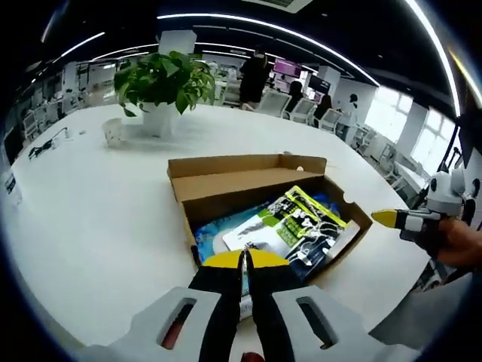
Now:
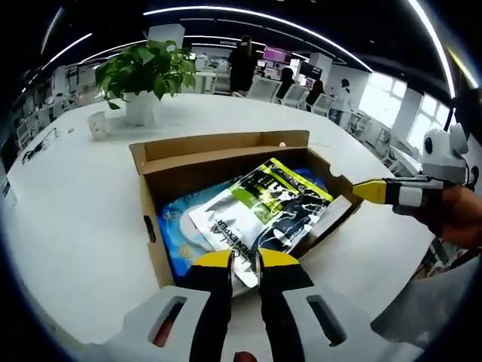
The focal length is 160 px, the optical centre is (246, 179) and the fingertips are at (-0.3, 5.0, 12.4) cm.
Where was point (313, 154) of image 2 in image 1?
[329, 182]
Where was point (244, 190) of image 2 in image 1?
[272, 217]
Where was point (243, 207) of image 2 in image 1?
[272, 231]
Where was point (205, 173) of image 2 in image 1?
[235, 198]
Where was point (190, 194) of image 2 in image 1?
[221, 219]
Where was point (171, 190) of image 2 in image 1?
[203, 213]
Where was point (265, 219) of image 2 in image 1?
[291, 243]
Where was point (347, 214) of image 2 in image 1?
[357, 237]
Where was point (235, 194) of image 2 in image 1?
[264, 221]
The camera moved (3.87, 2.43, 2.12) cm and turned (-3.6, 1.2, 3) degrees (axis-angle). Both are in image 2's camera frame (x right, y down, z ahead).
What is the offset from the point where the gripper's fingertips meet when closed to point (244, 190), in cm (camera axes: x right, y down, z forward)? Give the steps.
In image 1: (272, 217)
Lens distortion: small
With the camera's turn undone = (272, 217) rotated by (3.6, -1.2, -3) degrees = (270, 205)
Disparity in x = 270 - 244 = 26 px
Pixels from centre = 270 - 246 = 24 px
Depth = (focal length * move right - pixels from centre * move ahead) / disparity = (160 * 3.87 - 24 * 2.12) / 26 = (619.2 - 50.88) / 26 = 568.32 / 26 = 21.9 cm
Right of the camera = (x - centre x) * depth / focal length = (244 - 246) * 21.9 / 160 = -0.3 cm
Down from the camera = (y - centre y) * depth / focal length = (190 - 179) * 21.9 / 160 = 1.5 cm
Offset = (right, down, depth) - fingertips = (-0.3, 1.5, 21.9) - (-0.3, 5.0, 12.4) = (0.0, -3.5, 9.5) cm
Between the fingers? no
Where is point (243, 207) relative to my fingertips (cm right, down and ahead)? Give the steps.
In image 1: (272, 231)
Lens distortion: small
With the camera's turn undone = (272, 231) rotated by (3.6, -1.2, -3) degrees = (271, 219)
Disparity in x = 271 - 243 = 28 px
Pixels from centre = 271 - 246 = 25 px
Depth = (focal length * move right - pixels from centre * move ahead) / disparity = (160 * 3.87 - 25 * 2.12) / 28 = (619.2 - 53) / 28 = 566.2 / 28 = 20.2 cm
Right of the camera = (x - centre x) * depth / focal length = (243 - 246) * 20.2 / 160 = -0.4 cm
Down from the camera = (y - centre y) * depth / focal length = (207 - 179) * 20.2 / 160 = 3.5 cm
Offset = (right, down, depth) - fingertips = (-0.4, 3.5, 20.2) - (-0.3, 5.0, 12.4) = (-0.1, -1.5, 7.8) cm
Between the fingers? no
